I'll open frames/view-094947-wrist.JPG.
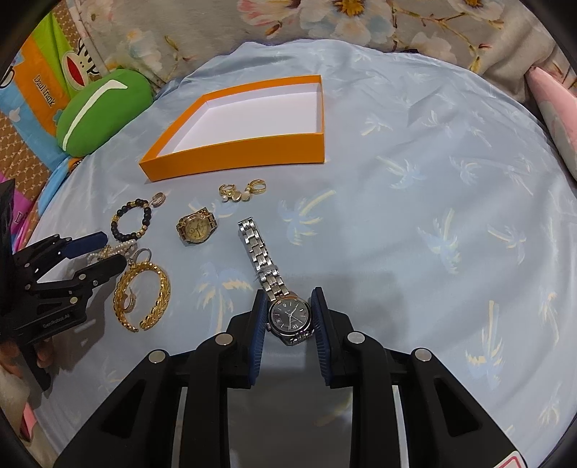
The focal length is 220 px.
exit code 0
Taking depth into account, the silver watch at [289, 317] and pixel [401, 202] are 5 inches apart.
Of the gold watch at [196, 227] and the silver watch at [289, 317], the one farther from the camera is the gold watch.
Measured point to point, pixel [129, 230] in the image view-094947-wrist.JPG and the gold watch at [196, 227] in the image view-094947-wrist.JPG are 4 inches apart.
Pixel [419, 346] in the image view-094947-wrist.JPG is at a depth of 4 inches.
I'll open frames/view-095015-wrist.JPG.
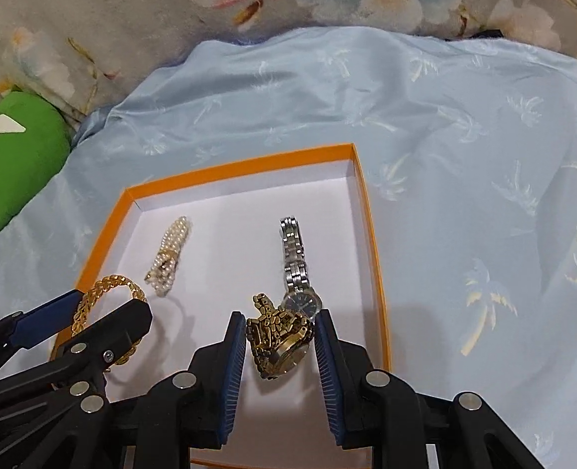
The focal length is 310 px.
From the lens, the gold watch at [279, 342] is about 5 inches away.
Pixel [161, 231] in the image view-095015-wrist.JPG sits 10 inches from the camera.
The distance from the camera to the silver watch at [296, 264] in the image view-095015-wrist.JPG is 7 inches.
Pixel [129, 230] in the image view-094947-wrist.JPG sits 7 inches from the camera.
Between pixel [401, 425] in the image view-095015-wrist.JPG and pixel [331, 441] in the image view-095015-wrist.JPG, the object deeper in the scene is pixel [331, 441] in the image view-095015-wrist.JPG.
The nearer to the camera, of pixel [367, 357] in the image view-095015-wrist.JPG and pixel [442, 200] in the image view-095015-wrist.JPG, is pixel [367, 357] in the image view-095015-wrist.JPG.
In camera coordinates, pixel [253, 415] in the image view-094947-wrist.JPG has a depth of 4 inches.
